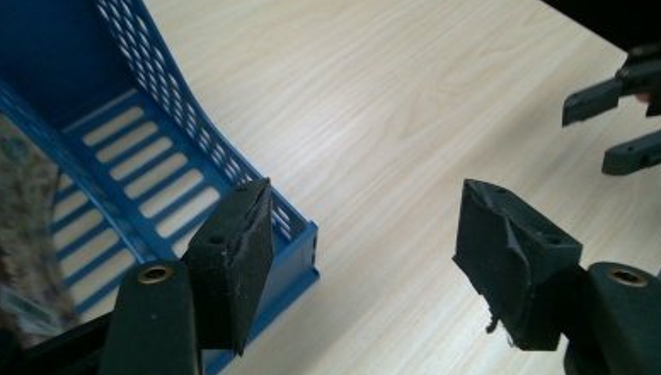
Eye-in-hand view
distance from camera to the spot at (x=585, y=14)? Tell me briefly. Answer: It's roughly 117.1 cm from the lens.
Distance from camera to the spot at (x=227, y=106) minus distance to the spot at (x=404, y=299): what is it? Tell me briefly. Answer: by 7.7 cm
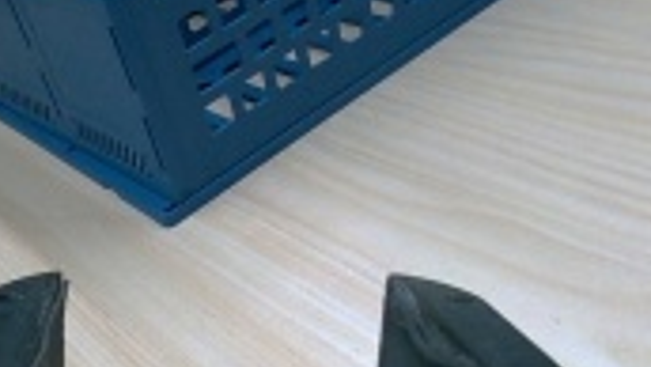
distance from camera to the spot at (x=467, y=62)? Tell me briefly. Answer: It's roughly 36.9 cm from the lens.
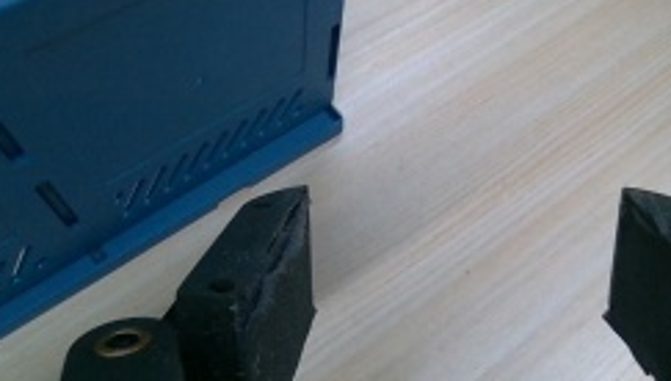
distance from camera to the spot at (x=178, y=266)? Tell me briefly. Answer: It's roughly 18.0 cm from the lens.
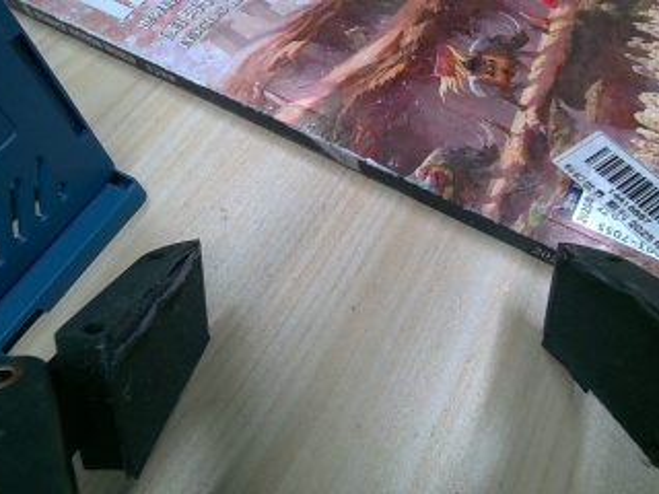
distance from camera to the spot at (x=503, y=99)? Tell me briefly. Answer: It's roughly 12.8 cm from the lens.
